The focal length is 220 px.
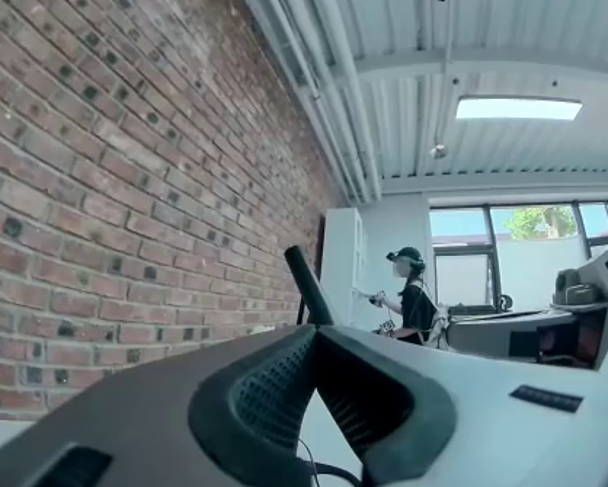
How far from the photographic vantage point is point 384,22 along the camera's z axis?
40.26 inches

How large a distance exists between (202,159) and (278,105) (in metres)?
0.739

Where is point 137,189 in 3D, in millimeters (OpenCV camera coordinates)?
(-447, -134, 499)

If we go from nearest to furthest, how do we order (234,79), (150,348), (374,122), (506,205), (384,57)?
(150,348)
(234,79)
(384,57)
(374,122)
(506,205)

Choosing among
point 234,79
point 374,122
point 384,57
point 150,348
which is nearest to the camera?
point 150,348

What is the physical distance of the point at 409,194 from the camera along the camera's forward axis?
286.7cm

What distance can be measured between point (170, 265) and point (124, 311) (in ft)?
0.623

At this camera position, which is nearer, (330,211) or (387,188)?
(330,211)

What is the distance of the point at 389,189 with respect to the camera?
291.2 centimetres

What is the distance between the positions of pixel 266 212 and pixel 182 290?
0.587 metres

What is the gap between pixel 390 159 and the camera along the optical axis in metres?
2.555

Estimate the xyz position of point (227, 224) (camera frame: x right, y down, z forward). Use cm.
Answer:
(-30.5, -7.2, 85.0)

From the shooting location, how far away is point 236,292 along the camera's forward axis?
2.985 feet

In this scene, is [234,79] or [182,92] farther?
[234,79]

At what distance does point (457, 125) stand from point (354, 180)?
1.338 m

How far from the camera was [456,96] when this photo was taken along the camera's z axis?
1471mm

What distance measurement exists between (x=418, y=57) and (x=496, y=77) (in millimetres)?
809

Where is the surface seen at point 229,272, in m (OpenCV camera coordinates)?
(-0.300, 0.120, 0.865)

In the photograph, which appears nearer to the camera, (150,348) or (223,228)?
(150,348)

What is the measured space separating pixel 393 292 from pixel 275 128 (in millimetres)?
2342

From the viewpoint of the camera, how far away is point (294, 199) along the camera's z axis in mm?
1418

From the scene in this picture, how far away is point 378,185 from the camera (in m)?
2.485

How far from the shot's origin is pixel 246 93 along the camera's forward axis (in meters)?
0.885
